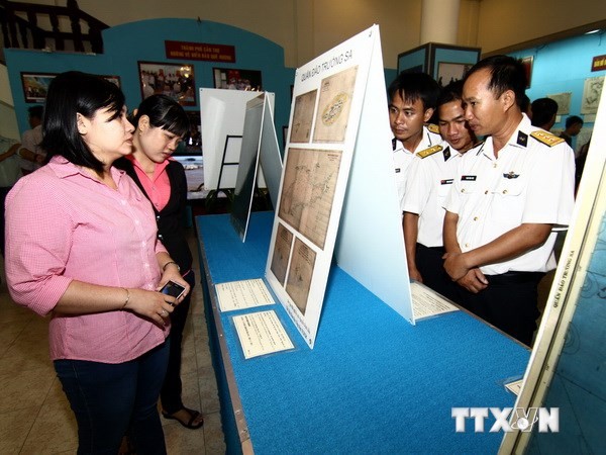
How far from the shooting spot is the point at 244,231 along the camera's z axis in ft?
6.64

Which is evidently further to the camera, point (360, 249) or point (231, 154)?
point (231, 154)

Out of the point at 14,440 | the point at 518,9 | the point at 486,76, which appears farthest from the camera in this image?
the point at 518,9

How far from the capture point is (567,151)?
1.18 m

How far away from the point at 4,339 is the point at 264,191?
244 centimetres

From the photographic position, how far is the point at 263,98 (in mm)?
1878

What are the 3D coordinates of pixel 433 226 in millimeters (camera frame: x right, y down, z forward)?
(688, -3, 1790)

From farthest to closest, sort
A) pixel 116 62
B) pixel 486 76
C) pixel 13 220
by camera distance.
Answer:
pixel 116 62, pixel 486 76, pixel 13 220

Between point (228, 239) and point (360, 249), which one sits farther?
point (228, 239)

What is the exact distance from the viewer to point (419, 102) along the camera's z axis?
160 centimetres

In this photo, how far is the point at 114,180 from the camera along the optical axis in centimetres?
104

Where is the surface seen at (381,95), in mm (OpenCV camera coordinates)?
(213, -359, 927)

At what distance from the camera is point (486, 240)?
4.53 ft

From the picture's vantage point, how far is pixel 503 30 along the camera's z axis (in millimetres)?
7363

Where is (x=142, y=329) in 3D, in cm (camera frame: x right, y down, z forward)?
(-49, 31, 104)

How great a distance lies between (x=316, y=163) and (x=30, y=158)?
446 cm

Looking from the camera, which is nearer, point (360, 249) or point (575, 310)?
point (575, 310)

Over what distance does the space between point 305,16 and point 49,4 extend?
177 inches

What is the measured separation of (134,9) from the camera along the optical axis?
19.9 ft

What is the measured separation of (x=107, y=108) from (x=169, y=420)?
1.73 metres

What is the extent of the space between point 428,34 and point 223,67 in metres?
3.23

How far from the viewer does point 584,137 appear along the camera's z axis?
5.27 m

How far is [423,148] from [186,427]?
1946 millimetres
